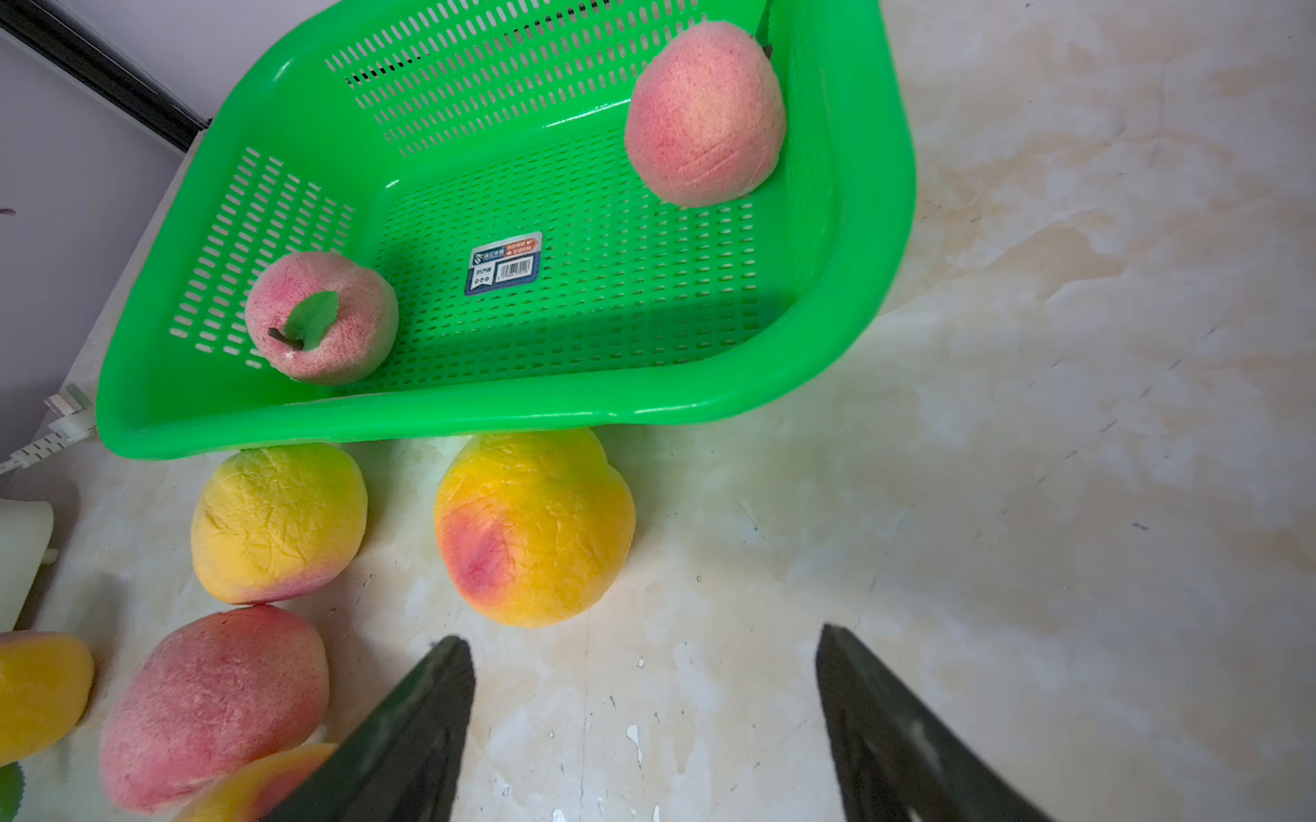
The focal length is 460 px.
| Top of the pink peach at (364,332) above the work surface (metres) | 0.069 |
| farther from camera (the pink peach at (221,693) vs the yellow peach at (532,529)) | pink peach |
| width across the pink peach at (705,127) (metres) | 0.075 |
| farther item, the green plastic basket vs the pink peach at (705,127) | green plastic basket |
